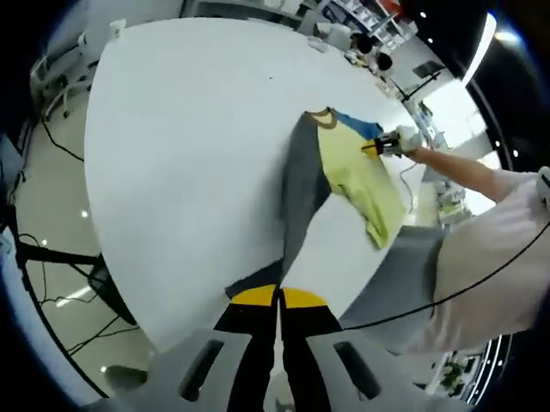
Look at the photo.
<question>I want to know how far the grey sleeve at x=302, y=184 is from the camera. Roughly is fine. Tell me briefly.</question>
<answer>Looks like 13 inches.</answer>
<question>Order the white table at x=188, y=154 and point x=381, y=252 by distance to the camera: which is closest? Tell me briefly.</question>
<answer>the white table at x=188, y=154</answer>
<question>In three-dimensional space, how far apart are the blue sleeve at x=361, y=127 and the grey sleeve at x=302, y=184? Roughly is fine. Answer in a sentence.</question>
<answer>My estimate is 17 inches.</answer>
<question>how far is point x=143, y=311 from point x=381, y=252 in real life
Roughly is fine. Tell me briefly.</question>
<answer>Looks like 21 inches.</answer>
<question>Depth to the blue sleeve at x=361, y=127, please. Roughly is fine. Tell me briefly.</question>
<answer>Looks like 22 inches.</answer>
<question>Of point x=275, y=81 and point x=143, y=311, is the latter farther from the camera?</question>
<answer>no</answer>
<question>Camera distance of point x=270, y=230? Roughly is fine. Tell me briefly.</question>
<answer>About 12 inches from the camera.</answer>
